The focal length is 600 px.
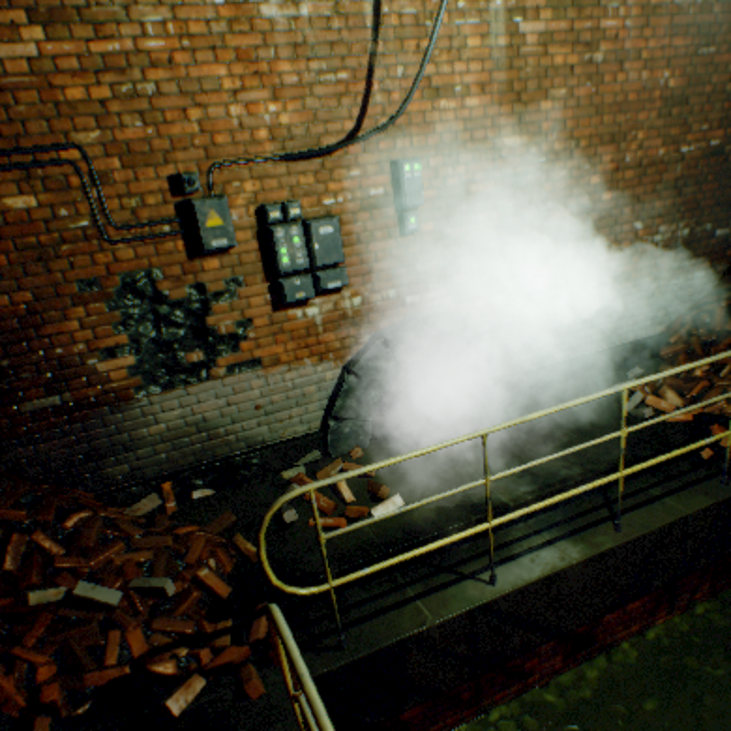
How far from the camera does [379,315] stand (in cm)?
593

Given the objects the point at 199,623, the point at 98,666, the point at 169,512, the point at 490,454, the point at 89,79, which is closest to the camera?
the point at 98,666

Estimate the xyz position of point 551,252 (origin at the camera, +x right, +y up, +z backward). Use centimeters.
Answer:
(201, 118, -652)

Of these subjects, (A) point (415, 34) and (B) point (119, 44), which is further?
(A) point (415, 34)

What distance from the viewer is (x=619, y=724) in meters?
5.46

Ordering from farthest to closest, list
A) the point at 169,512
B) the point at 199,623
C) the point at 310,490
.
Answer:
the point at 169,512 > the point at 199,623 > the point at 310,490

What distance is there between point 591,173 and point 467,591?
4559 mm

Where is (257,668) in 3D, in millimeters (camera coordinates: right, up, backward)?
(-739, -2089, -3939)

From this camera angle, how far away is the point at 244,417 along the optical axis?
18.5ft

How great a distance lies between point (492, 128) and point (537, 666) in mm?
4911

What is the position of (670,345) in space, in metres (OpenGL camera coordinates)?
(3.75, 0.22, -7.23)

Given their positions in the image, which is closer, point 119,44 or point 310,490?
point 310,490

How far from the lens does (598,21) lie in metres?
6.10

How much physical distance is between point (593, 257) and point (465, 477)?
9.67ft

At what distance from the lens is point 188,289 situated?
17.1 ft

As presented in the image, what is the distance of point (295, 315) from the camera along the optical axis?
5617 mm

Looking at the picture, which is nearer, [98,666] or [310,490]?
[310,490]

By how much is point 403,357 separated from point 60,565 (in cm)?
341

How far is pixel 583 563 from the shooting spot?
4543 mm

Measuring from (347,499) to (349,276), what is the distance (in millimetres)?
2063

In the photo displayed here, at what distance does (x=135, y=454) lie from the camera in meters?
5.35

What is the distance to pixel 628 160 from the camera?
21.7 feet

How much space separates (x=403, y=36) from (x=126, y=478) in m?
4.48
